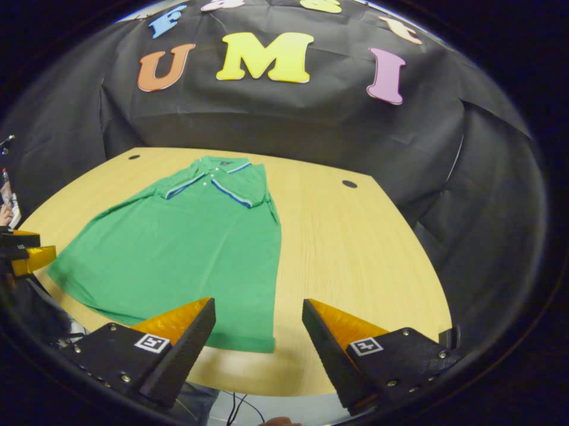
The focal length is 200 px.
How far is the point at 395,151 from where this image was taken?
0.644 m

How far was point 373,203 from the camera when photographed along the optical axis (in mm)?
517

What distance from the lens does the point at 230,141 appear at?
68.9 centimetres

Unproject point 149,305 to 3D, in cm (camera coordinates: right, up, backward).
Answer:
(-17.5, -14.1, -17.7)

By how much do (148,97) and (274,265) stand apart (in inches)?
36.89

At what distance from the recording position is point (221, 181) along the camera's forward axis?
47.7 cm

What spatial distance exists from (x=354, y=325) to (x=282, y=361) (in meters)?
0.136

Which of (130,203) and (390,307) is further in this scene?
(130,203)

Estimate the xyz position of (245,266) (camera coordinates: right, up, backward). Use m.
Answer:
(-0.057, -0.092, -0.273)

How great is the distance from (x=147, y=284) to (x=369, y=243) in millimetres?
406

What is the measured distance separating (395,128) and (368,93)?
18.5 centimetres

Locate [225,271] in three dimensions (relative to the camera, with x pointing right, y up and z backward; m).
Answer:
(-0.085, -0.098, -0.258)

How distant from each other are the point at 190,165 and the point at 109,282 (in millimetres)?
465

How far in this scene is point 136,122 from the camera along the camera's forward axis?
59.7 centimetres

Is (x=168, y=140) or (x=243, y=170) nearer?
(x=243, y=170)

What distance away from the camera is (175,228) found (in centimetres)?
31.0

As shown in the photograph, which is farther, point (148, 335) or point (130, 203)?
point (130, 203)

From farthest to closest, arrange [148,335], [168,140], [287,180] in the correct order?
[168,140] → [287,180] → [148,335]

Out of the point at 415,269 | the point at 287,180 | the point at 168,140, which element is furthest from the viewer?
the point at 168,140

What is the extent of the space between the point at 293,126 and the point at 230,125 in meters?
0.239

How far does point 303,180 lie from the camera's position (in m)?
0.569

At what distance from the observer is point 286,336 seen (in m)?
0.187

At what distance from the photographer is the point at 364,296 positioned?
0.253 metres
